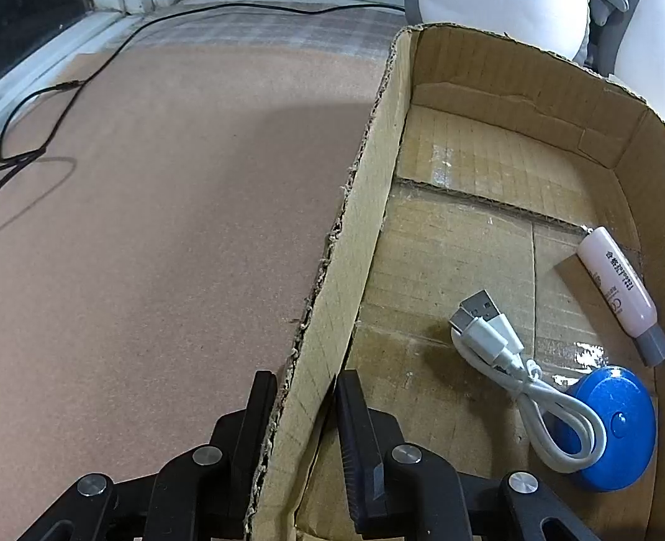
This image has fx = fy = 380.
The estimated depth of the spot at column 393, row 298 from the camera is 6.0 inches.
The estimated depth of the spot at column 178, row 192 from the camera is 7.4 inches.
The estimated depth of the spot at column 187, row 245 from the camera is 6.7 inches.
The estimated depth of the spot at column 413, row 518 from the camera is 2.5 inches.
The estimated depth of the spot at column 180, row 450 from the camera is 4.7 inches.
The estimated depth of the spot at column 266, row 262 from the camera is 6.5 inches.
